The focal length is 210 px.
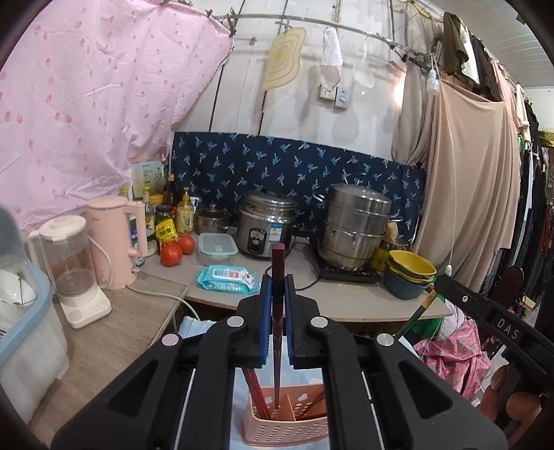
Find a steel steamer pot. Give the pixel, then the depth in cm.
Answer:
(353, 228), 75.5 cm

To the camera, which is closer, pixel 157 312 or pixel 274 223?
pixel 157 312

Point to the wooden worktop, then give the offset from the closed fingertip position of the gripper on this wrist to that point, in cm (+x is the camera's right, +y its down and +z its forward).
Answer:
(114, 332), offset (-36.8, 21.0, 19.7)

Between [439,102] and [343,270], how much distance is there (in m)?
1.09

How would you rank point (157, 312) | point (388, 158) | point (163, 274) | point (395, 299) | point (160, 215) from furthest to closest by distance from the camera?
point (388, 158), point (160, 215), point (395, 299), point (163, 274), point (157, 312)

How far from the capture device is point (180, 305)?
541 mm

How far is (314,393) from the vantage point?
260mm

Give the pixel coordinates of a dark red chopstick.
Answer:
[277,312]

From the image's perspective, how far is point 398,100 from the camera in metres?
1.03

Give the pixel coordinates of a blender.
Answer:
[69,270]

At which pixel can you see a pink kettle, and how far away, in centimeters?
(116, 239), 43.9 centimeters

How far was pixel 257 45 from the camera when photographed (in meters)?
0.93

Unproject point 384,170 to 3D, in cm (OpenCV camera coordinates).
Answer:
(59.1, -30.0, 104.5)

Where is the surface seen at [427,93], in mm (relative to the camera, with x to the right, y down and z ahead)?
(886, -777, 849)

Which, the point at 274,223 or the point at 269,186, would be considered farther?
the point at 269,186

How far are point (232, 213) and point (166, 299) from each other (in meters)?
0.70

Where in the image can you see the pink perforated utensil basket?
[287, 429]

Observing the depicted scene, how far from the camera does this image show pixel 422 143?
37.48 inches

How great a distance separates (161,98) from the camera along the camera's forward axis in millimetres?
719

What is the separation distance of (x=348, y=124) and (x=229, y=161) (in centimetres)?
70.7

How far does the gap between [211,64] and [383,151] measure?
112.6cm

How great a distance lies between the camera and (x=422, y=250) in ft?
3.38

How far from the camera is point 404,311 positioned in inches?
25.71
